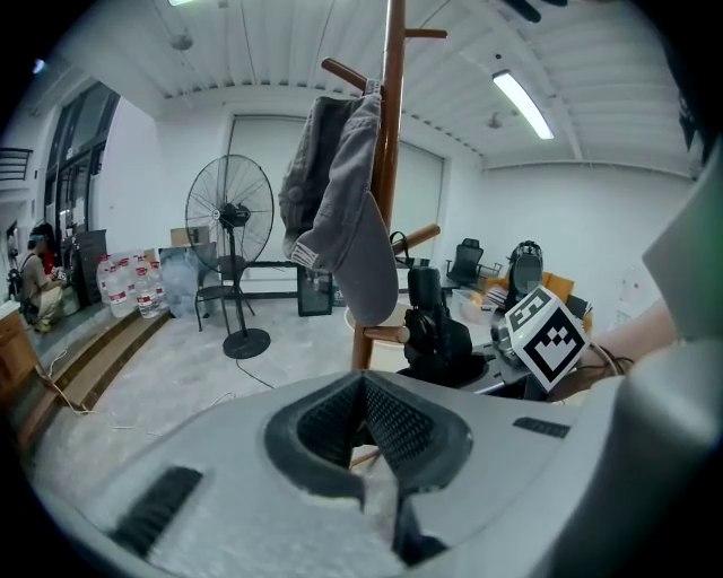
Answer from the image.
how far the spot at pixel (250, 157) from the umbrella near (434, 333)
Use m.
I get 2.76 m.
Tell me how far into the scene the spot at pixel (205, 255) sits, measured from the camera. Use m.
About 1.04 m from the camera.
Need the farther of the grey garment near (345, 215) and the standing fan near (231, 226) from the camera.
Farther: the standing fan
How much distance lies between the standing fan near (231, 226) and the grey garment near (345, 215), point to point, in m?
approx 1.23 m
What's the camera's distance to the spot at pixel (414, 219), in m?
2.71 m from the camera.
Of the spot at pixel (237, 164) and the umbrella near (434, 333), which is a longer way from the camera?
The spot at pixel (237, 164) is the more distant one.
Estimate how far from the lens the spot at pixel (250, 157) is. Use m.
About 1.66 m from the camera.
